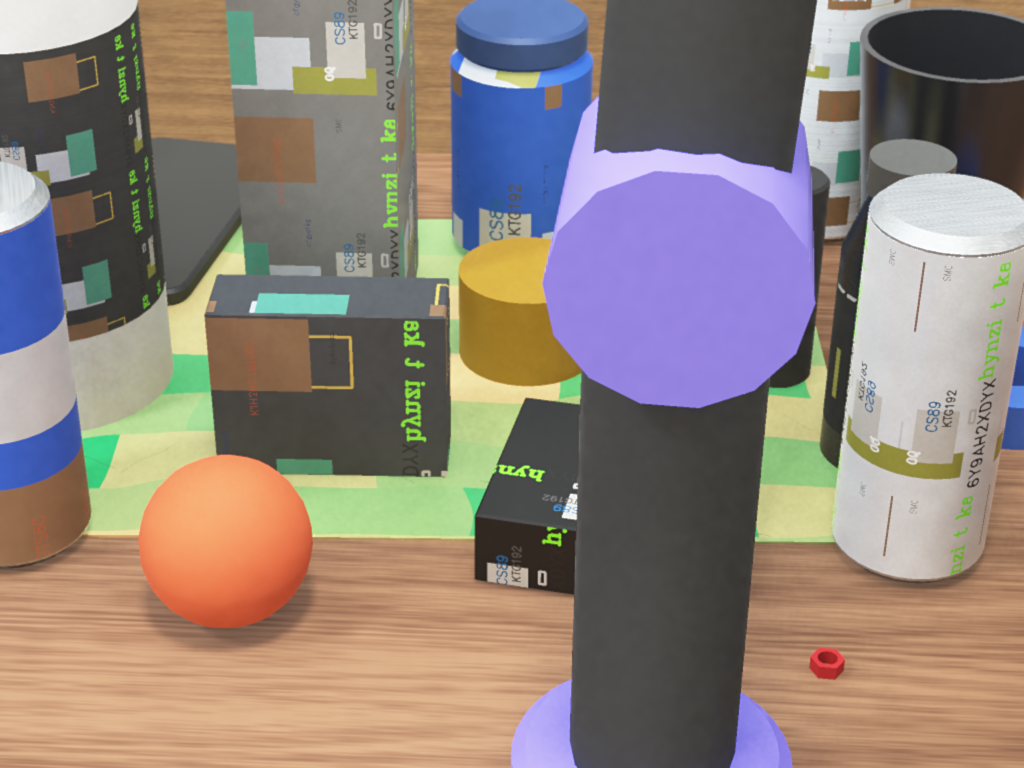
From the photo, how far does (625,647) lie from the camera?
1.631ft

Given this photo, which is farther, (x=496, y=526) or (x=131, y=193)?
(x=131, y=193)

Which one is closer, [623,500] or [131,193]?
[623,500]

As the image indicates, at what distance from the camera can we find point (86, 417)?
73.6 centimetres

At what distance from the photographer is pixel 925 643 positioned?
636 mm

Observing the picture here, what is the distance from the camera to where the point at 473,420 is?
2.451ft

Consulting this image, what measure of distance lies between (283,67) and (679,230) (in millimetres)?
326

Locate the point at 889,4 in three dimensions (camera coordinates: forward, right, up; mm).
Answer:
(818, 161, 161)

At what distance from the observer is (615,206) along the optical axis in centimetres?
41.8

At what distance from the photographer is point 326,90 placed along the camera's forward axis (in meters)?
0.71

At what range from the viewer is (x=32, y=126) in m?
0.67

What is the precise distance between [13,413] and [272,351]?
0.10 m

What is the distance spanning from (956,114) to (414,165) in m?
0.23

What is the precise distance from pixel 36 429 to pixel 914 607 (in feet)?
0.99

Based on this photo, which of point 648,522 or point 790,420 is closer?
point 648,522

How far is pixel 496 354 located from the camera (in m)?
0.76

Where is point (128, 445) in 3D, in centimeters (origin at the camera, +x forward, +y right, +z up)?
(73.0, -14.6, -2.3)
